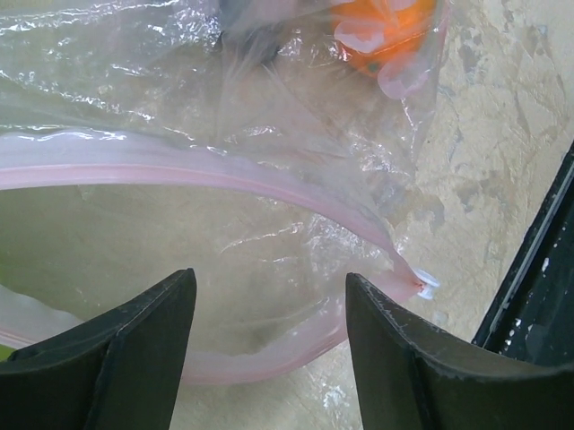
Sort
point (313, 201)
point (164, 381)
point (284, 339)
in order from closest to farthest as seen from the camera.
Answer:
point (164, 381) → point (284, 339) → point (313, 201)

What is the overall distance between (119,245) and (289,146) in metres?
0.108

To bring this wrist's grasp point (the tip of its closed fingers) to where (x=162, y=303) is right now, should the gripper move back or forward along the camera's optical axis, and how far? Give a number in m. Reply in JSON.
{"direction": "back", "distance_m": 0.039}

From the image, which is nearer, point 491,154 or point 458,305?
point 458,305

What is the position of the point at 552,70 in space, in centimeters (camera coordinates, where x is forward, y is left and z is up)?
(28.6, -19.9, 10.8)

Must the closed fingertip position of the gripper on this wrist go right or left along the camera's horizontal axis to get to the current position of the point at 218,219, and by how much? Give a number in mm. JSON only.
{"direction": "left", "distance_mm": 30}

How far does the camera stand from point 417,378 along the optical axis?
2.70 inches

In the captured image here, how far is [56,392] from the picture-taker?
59 millimetres

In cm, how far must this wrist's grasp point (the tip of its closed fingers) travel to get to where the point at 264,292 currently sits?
6.0

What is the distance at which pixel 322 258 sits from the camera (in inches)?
8.52

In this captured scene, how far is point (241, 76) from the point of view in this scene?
23.4cm

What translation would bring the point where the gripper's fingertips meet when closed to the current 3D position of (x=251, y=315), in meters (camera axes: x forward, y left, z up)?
(0.054, 0.012, -0.028)

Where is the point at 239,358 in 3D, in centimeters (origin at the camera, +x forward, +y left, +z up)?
(19.7, 2.4, -7.3)

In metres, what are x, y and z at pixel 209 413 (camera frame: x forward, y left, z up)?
(0.189, 0.038, -0.098)

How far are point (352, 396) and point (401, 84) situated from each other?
0.639ft

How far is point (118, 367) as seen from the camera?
0.080 m

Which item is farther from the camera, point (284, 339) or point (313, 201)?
point (313, 201)

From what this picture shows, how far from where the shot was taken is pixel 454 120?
0.258m

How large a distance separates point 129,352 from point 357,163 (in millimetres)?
180

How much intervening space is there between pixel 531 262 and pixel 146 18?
280 mm

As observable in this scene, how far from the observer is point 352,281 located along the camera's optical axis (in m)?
0.134

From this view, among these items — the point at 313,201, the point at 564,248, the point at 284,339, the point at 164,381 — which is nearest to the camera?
the point at 164,381

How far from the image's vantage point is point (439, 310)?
224mm

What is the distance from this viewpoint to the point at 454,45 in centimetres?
27.3

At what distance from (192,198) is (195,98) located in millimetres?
60

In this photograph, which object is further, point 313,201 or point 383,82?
point 383,82

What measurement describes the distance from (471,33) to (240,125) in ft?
0.614
